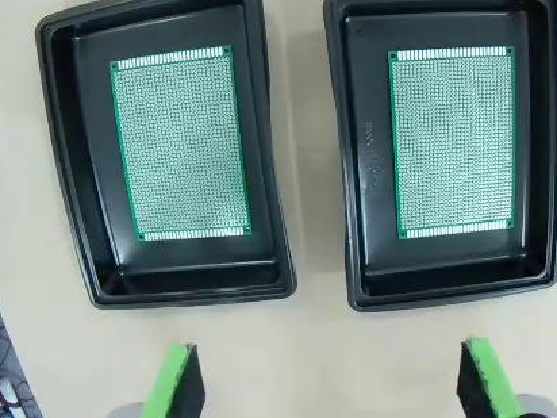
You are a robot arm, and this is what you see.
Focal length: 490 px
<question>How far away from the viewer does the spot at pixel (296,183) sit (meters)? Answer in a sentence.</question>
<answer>Measured from the camera, the spot at pixel (296,183) is 0.306 meters away.</answer>
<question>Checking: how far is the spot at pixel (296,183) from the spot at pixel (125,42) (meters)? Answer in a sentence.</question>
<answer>The Euclidean distance from the spot at pixel (296,183) to the spot at pixel (125,42) measures 0.141 meters.</answer>
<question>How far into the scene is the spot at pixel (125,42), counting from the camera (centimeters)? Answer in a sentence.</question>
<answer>The camera sees the spot at pixel (125,42) at a depth of 28.4 centimeters.</answer>
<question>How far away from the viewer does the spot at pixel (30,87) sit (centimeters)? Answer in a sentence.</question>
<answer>From the lens, the spot at pixel (30,87) is about 30.1 centimeters away.</answer>
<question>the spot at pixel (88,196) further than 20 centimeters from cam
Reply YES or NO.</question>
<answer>YES.</answer>
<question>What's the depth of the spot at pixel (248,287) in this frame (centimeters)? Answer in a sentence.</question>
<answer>The spot at pixel (248,287) appears at a camera distance of 30.2 centimeters.</answer>
